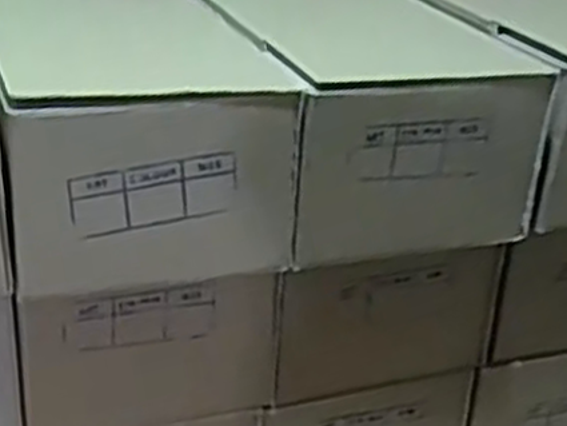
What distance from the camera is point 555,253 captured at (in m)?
0.61

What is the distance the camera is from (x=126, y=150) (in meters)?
0.46

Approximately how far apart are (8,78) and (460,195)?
242 millimetres

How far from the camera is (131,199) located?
46.9 cm

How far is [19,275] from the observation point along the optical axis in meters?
0.47

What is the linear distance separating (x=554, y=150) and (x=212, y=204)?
0.651ft

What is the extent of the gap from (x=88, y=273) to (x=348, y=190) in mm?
139

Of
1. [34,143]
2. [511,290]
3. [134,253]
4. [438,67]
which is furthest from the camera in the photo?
[511,290]

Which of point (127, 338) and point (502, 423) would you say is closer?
point (127, 338)

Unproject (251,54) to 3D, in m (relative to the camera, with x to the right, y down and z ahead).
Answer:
(-0.017, -0.082, 0.518)

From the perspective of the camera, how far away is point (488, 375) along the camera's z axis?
0.64 metres

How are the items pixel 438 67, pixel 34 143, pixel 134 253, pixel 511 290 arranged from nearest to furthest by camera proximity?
1. pixel 34 143
2. pixel 134 253
3. pixel 438 67
4. pixel 511 290

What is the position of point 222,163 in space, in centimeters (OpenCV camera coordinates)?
(-2.9, -2.4, 47.6)

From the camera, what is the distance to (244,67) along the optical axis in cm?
49.3

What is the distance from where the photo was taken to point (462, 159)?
0.53m

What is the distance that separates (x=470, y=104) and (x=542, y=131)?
53 mm

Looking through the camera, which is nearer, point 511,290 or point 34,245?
point 34,245

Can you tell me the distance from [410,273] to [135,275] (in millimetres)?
166

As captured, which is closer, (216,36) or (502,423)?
(216,36)

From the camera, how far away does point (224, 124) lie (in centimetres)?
46.7

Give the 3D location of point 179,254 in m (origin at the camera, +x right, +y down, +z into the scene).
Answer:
(-0.052, 0.021, 0.495)

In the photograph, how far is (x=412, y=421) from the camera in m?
0.63

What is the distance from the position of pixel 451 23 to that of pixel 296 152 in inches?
6.75
